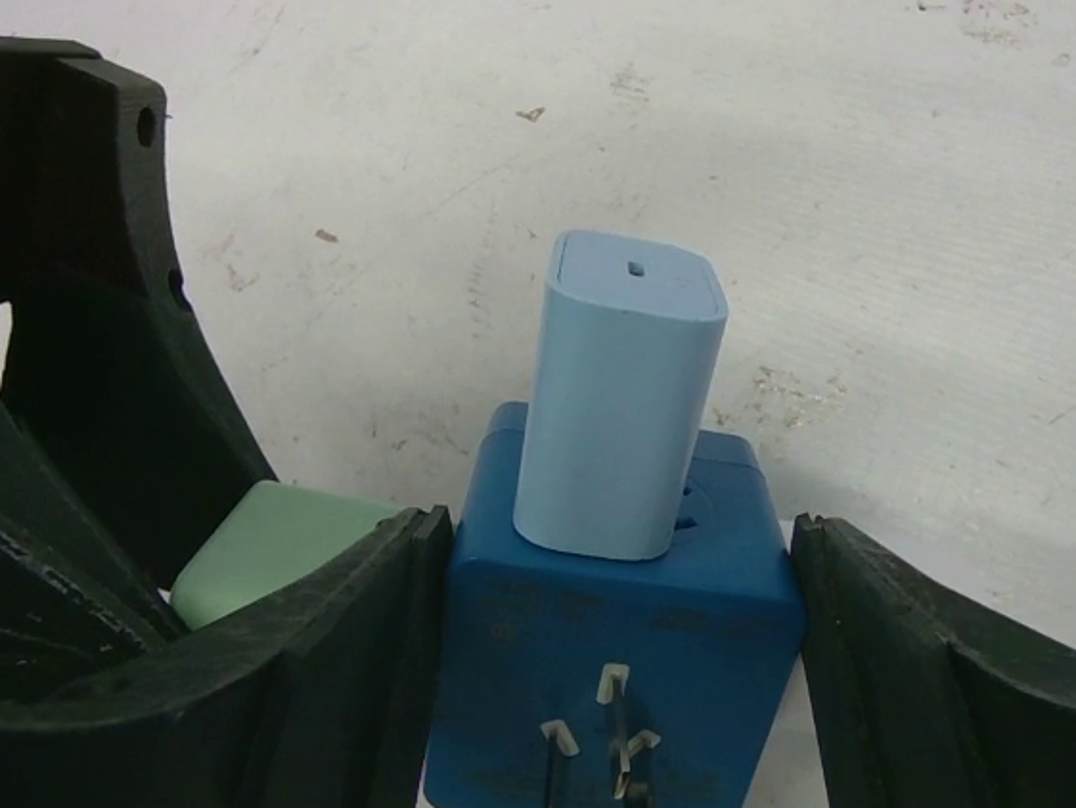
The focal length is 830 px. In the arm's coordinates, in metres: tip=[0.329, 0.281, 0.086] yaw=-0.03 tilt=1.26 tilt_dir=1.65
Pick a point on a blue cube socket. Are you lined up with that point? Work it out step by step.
Blue cube socket: pixel (613, 659)
Where the gripper would land if it went straight down: (622, 531)
Offset right in the image ≈ 0.002 m
Offset up in the image ≈ -0.023 m
Image right, in the arm's axes = (cos(yaw), sin(yaw)) = (cos(-0.03), sin(-0.03)) = (1.000, -0.030)
Image up, in the arm's axes = (-sin(yaw), cos(yaw)) = (0.030, 1.000)
Move = offset right × image right + offset up × image up = 0.002 × (1.000, -0.030) + (-0.023) × (0.030, 1.000) = (0.001, -0.023) m
New position = tip + move = (0.329, 0.281) + (0.001, -0.023) = (0.330, 0.258) m
Length of the move = √(0.001² + (-0.023)²) = 0.023 m
Lined up (within 0.02 m)? 0.023 ≥ 0.02, so no
